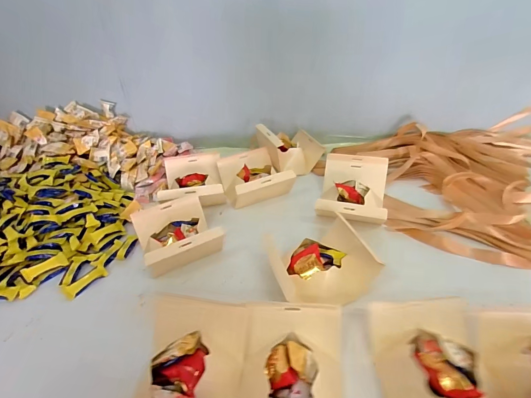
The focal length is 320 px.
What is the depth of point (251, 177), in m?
0.660
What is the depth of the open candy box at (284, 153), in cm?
77.7
